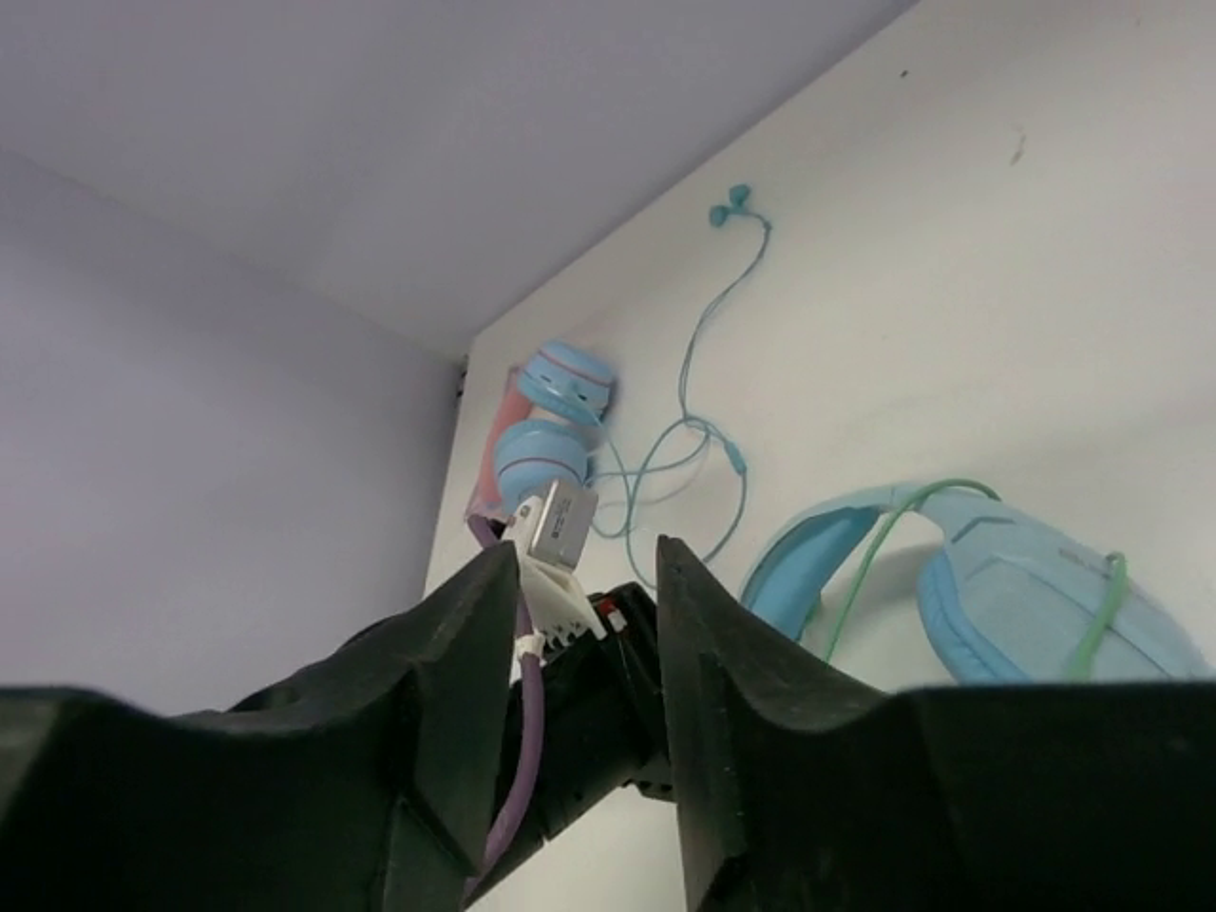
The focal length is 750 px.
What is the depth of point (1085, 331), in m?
0.361
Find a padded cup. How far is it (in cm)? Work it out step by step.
Location: (538, 451)
Edges: (497, 474), (584, 440)
Span in the image = sqrt((584 - 497)^2 + (474 - 440)^2) = 93 px
Actual span: about 7.5 cm
Depth = focal length * actual span / span in the image = 750 * 7.5 / 93 = 60.5 cm
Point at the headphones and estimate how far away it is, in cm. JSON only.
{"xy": [563, 380], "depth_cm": 61.1}
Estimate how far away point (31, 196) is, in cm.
73.5
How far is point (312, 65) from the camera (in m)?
0.632
